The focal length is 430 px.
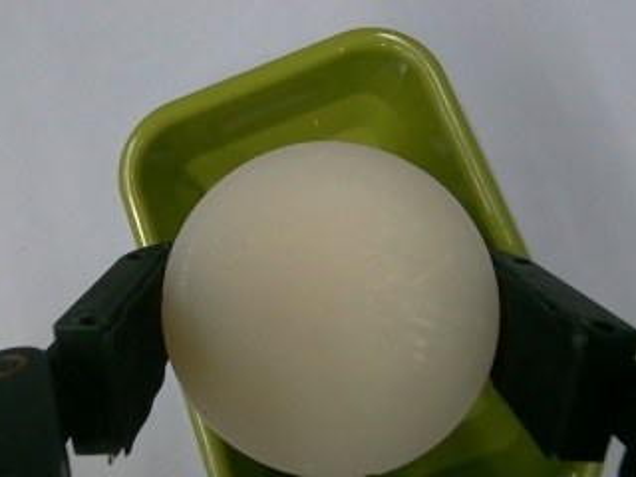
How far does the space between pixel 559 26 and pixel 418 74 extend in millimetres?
74

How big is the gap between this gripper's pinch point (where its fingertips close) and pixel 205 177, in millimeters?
48

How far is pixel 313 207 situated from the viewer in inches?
2.80

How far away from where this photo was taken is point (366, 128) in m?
0.138

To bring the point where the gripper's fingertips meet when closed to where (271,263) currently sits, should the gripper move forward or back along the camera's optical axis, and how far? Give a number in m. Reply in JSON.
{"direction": "back", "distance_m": 0.044}

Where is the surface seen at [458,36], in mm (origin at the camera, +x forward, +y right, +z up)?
(154, 48, 70)

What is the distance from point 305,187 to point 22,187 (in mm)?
134

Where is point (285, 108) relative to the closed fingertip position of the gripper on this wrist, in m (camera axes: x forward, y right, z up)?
(0.013, -0.008, 0.045)

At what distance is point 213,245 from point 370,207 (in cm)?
2.7

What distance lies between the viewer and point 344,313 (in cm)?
6.6

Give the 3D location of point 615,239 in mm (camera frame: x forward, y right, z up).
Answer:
(143, 92, 0)

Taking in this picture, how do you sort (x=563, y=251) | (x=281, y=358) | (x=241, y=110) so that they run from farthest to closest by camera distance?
(x=563, y=251) > (x=241, y=110) > (x=281, y=358)

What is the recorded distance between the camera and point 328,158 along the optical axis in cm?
7.7

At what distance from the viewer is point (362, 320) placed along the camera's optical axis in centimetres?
6.6

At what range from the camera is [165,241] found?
115 millimetres

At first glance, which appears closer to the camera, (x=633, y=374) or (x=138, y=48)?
(x=633, y=374)

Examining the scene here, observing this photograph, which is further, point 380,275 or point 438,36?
point 438,36

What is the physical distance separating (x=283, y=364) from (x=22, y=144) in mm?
149

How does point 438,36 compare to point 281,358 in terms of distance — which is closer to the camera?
point 281,358

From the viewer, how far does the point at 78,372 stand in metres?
0.055

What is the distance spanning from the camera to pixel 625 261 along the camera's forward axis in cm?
14.2

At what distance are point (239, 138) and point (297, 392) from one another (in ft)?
0.281

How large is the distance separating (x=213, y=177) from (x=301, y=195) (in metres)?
0.072

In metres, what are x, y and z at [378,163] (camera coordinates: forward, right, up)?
(0.077, 0.010, 0.013)

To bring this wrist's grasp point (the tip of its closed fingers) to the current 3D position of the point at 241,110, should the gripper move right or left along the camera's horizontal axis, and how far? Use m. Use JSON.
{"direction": "left", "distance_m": 0.020}

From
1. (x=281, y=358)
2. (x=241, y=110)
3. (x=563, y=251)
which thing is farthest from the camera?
(x=563, y=251)

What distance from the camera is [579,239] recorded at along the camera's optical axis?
0.470 feet
